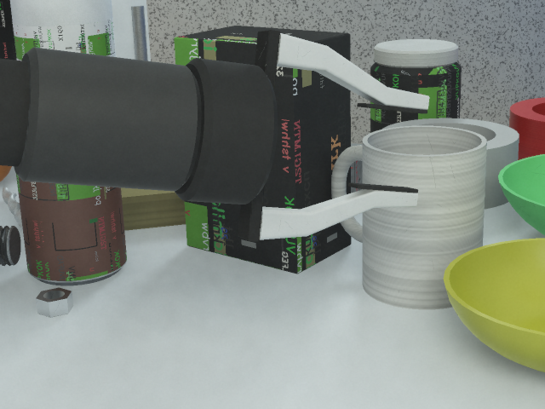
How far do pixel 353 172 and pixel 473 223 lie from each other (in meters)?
0.195

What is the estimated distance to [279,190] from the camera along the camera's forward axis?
1.980 ft

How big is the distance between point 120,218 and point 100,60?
0.210 m

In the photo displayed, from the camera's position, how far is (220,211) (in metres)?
0.641

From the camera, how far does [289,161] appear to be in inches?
23.32

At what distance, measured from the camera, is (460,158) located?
0.530 metres

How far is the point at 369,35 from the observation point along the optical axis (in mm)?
3758

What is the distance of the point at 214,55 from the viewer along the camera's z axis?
23.89 inches

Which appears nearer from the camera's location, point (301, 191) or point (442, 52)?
point (301, 191)

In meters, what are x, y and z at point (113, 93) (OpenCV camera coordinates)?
(-0.070, -0.049, 0.412)

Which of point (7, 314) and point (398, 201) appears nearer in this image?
point (398, 201)

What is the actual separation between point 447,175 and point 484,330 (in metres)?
0.106

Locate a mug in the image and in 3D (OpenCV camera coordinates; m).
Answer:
[427,229], at (0.089, 0.014, 0.540)

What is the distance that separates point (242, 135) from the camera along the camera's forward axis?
429 mm

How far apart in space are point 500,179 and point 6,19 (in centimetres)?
46.9

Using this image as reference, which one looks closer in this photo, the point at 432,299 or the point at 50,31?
the point at 432,299

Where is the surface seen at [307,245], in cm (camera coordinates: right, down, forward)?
(2.3, 2.7, 61.7)

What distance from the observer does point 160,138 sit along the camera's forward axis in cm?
42.0
